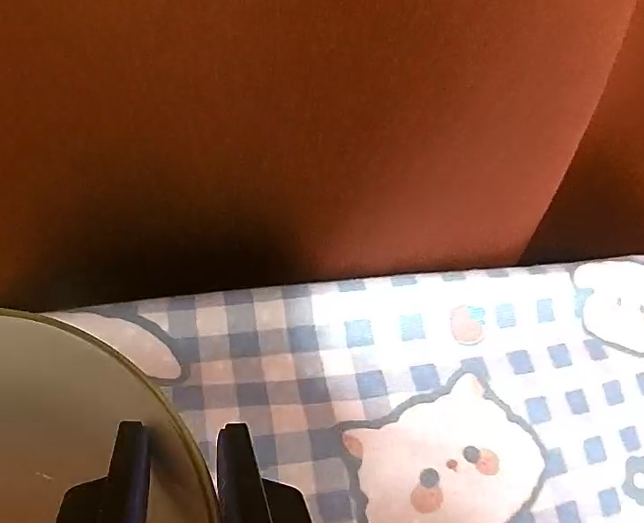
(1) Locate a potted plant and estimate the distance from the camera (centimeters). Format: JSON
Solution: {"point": null, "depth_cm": null}
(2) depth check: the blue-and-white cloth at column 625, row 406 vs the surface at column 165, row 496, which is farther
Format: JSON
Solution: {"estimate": "blue-and-white cloth at column 625, row 406"}
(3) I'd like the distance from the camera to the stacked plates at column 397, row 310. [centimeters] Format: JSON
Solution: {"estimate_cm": null}
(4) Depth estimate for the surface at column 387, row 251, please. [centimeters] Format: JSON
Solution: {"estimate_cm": 29.3}
